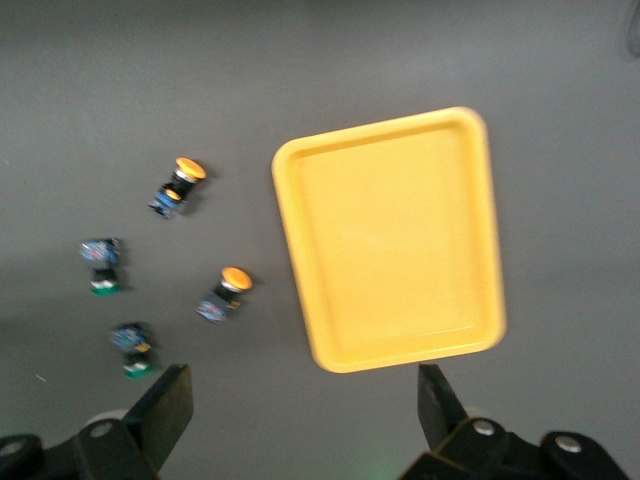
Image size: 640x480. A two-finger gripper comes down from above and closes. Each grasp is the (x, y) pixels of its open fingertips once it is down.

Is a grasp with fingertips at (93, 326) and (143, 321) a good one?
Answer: No

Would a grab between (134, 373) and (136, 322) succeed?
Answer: Yes

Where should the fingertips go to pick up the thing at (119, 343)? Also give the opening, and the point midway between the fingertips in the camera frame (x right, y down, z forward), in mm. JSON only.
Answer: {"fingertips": [[124, 360], [156, 354]], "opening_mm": 54, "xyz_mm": [-283, 180, 595]}

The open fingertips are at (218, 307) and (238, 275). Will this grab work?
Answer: No

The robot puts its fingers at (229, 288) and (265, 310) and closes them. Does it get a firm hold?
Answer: No

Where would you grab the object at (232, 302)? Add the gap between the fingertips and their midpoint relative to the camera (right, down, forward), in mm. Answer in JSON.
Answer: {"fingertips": [[209, 281], [244, 305]], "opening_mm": 60, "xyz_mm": [-139, 76, 564]}

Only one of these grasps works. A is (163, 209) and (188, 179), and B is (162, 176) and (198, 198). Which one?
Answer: B

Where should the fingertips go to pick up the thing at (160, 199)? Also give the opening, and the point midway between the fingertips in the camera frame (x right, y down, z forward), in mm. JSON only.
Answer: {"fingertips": [[164, 176], [195, 198]], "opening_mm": 50, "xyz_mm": [-194, -73, 526]}

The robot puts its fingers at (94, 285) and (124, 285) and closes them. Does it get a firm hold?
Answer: Yes

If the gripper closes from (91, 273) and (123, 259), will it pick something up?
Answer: Yes

